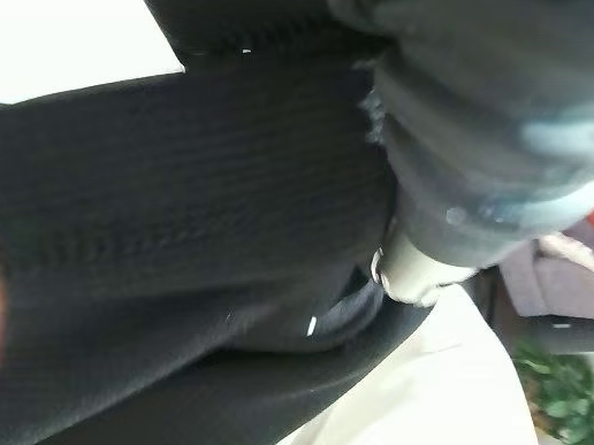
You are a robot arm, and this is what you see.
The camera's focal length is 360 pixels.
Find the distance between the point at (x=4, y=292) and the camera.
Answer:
approx. 3.0 in
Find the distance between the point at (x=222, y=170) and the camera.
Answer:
approx. 2.8 in
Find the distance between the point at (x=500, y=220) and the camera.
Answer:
approx. 2.3 in
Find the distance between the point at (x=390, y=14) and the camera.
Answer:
approx. 2.1 in
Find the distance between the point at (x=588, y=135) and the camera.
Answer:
approx. 1.8 in
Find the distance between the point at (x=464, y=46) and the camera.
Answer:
approx. 1.9 in
